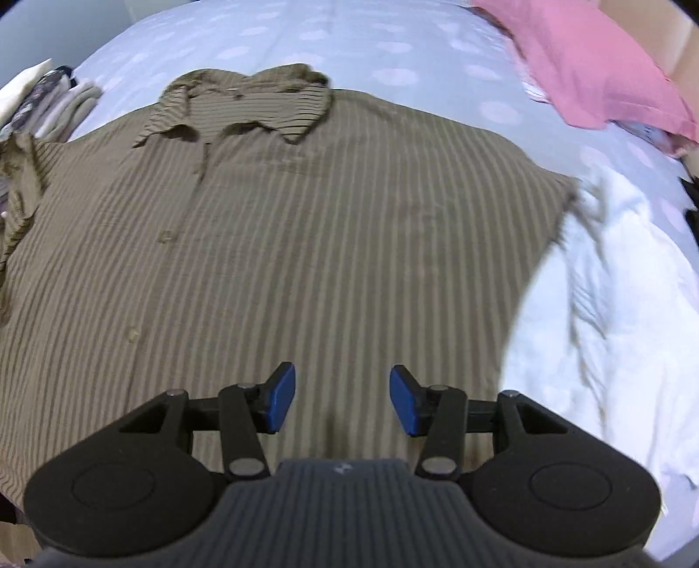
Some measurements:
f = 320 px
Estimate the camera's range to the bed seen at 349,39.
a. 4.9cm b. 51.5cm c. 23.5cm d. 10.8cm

b

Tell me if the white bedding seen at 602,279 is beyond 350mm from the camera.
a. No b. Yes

a

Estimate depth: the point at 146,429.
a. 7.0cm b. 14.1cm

a

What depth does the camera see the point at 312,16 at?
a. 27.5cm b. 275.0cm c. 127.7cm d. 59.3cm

d

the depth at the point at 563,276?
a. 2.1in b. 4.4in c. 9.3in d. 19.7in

c

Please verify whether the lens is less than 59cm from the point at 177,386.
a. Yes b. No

a

